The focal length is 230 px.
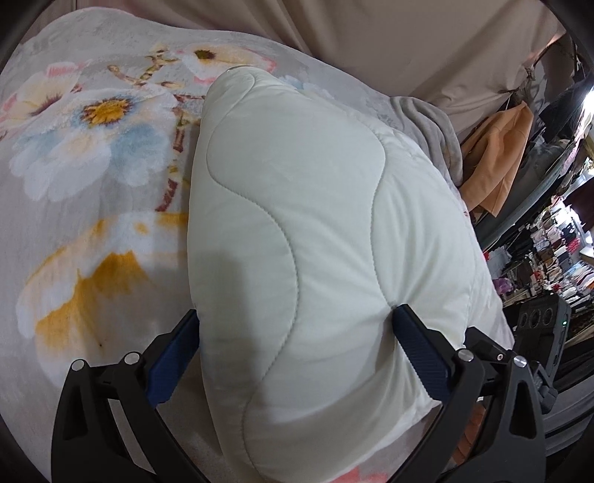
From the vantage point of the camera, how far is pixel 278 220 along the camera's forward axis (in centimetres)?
9.8

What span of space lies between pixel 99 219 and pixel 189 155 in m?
0.11

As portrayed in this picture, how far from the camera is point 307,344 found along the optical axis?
8.5cm

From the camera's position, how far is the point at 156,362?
6.1 centimetres

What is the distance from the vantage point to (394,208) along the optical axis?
113 mm

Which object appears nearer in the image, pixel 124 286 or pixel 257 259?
pixel 257 259

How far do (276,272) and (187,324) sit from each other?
0.154 feet

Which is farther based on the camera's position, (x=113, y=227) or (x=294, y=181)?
(x=113, y=227)

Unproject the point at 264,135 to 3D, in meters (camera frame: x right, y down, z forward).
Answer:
(-0.017, -0.056, 0.111)

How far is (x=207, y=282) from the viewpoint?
9.8cm

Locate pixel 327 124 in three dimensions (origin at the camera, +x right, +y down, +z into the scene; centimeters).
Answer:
(1.8, -6.8, 12.1)

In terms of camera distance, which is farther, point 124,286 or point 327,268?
point 124,286

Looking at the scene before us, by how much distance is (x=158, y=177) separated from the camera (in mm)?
167

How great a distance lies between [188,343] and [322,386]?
6.1 centimetres

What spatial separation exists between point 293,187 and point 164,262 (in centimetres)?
10.9

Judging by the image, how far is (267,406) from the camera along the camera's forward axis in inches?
3.13

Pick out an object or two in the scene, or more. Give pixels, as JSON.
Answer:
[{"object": "grey floral blanket", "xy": [93, 167]}, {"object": "orange garment", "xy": [498, 156]}]

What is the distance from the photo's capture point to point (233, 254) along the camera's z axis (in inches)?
3.80
